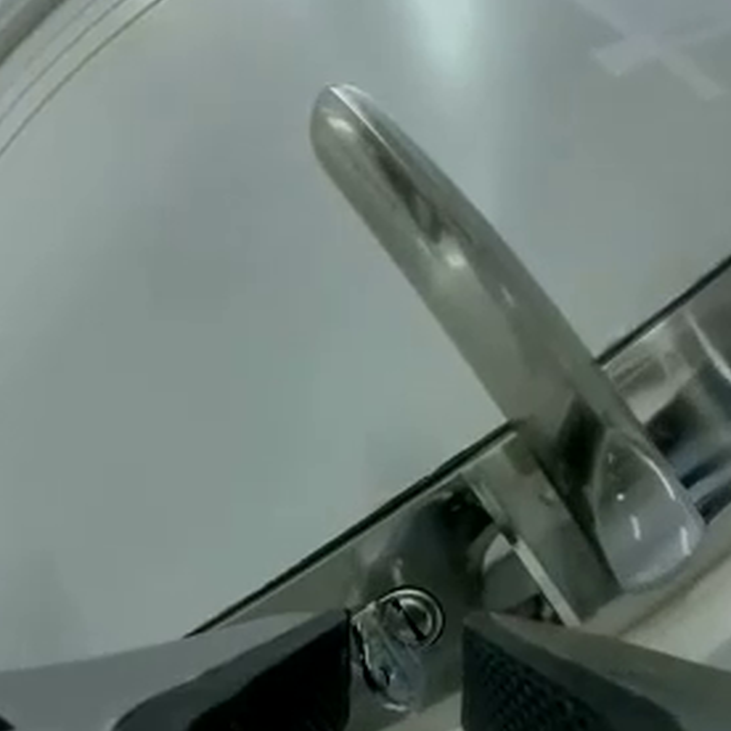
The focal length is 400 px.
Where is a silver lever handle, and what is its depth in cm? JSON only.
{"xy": [538, 372], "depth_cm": 7.0}
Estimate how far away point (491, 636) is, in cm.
9.3
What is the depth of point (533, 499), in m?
0.12
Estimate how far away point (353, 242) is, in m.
0.15
